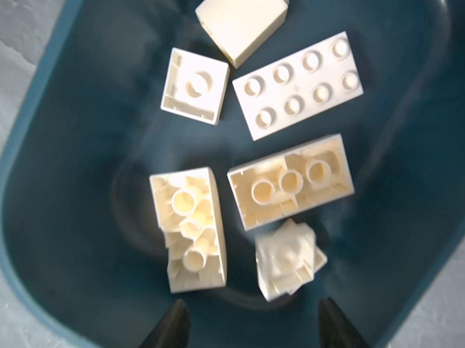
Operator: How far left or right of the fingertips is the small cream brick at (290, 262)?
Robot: right by 25mm
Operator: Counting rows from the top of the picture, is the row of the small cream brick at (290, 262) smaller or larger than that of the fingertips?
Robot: smaller
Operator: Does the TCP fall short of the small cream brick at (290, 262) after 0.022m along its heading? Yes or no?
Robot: yes
